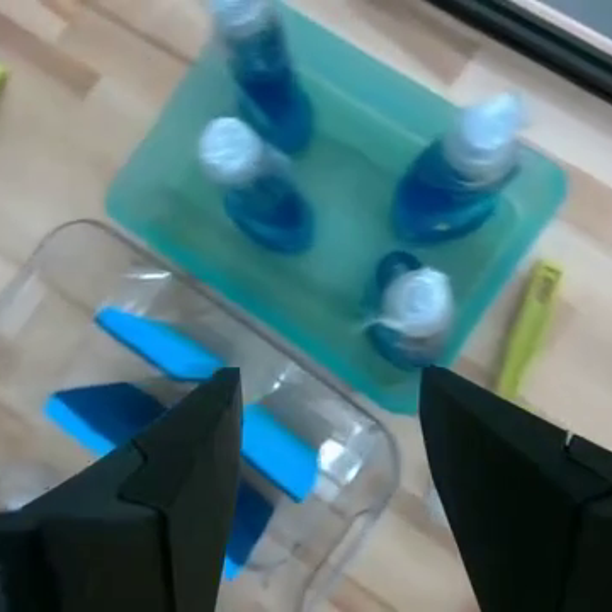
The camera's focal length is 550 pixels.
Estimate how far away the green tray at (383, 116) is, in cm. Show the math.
Real size ~ 21.6 cm
Edge pixels: (253, 314), (413, 81)
Apparent size = sqrt((413 - 253)**2 + (314 - 81)**2) = 283 px
Distance = focal length * real size / apparent size = 550 * 21.6 / 283 = 42.0 cm
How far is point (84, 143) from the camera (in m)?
0.455
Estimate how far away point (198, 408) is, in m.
0.085
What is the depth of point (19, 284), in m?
0.452
